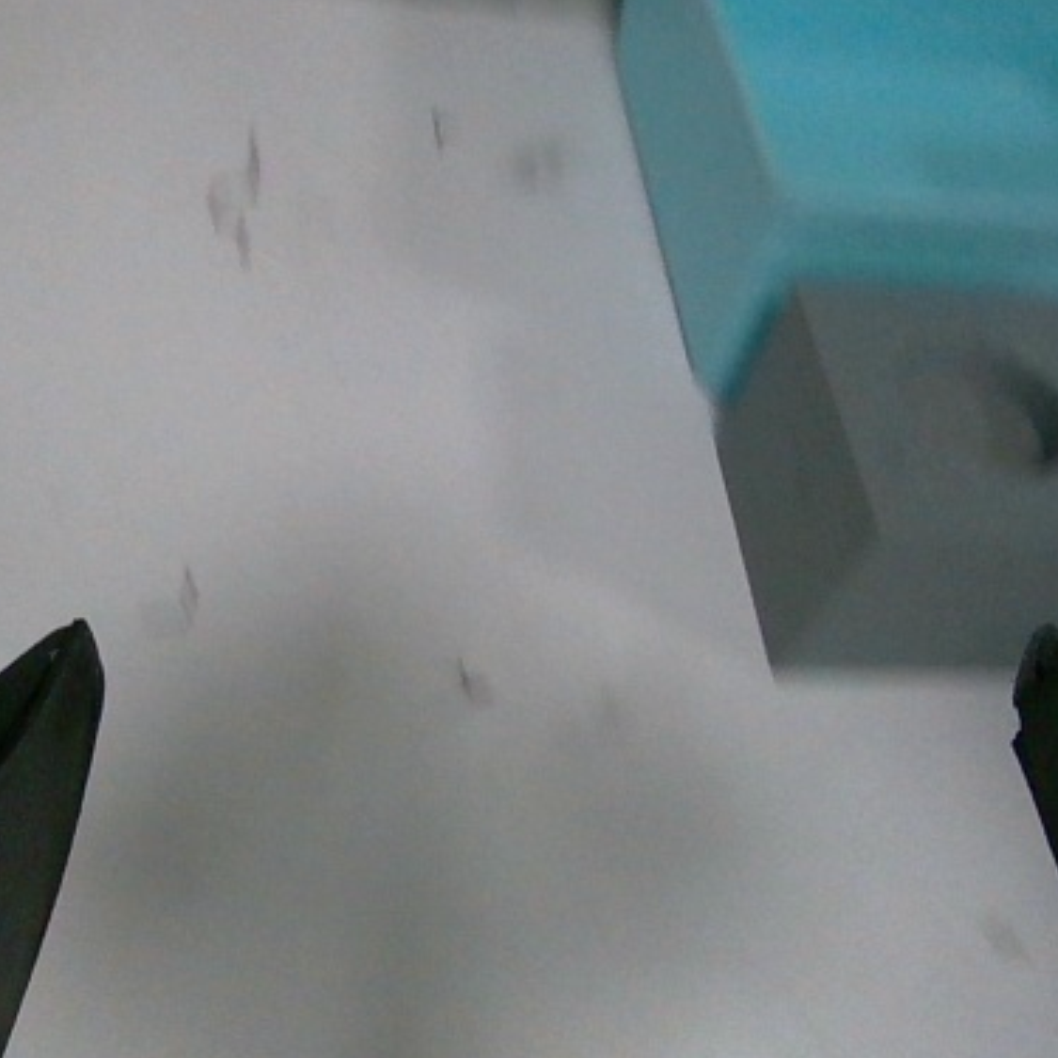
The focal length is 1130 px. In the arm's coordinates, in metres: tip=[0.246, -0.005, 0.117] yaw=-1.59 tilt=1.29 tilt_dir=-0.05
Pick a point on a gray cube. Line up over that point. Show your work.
Gray cube: pixel (946, 481)
Where the gripper would land: below the image
Error right in the image: about 0.143 m
Error up in the image: about 0.135 m
Image right, in the arm's axes = (cos(yaw), sin(yaw)) = (cos(-1.59), sin(-1.59)) = (-0.019, -1.000)
Image up, in the arm's axes = (-sin(yaw), cos(yaw)) = (1.000, -0.019)
Move = error right * image right + error up * image up = 0.143 * (-0.019, -1.000) + 0.135 * (1.000, -0.019) = (0.132, -0.146) m
Goal = tip + move = (0.246, -0.005) + (0.132, -0.146) = (0.378, -0.151) m
Distance to move = sqrt(0.132^2 + (-0.146)^2) = 0.197 m
Lined up before moving (within 0.02 m)? 0.197 >= 0.02, so no
